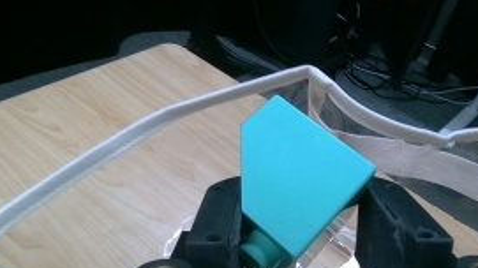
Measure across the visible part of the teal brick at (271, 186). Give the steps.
Real size: about 2.6 cm
Opposite edges: (240, 159), (323, 230)
Size in the image = sqrt((323 - 240)^2 + (230 - 159)^2) = 109 px
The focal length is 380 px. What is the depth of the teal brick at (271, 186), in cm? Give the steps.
Depth = focal length * real size / size in the image = 380 * 2.6 / 109 = 9.1 cm
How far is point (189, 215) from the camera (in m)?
0.40
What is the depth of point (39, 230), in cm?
35.7
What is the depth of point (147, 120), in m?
0.21
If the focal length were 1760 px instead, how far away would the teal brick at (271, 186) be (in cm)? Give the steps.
Depth = focal length * real size / size in the image = 1760 * 2.6 / 109 = 42.0 cm
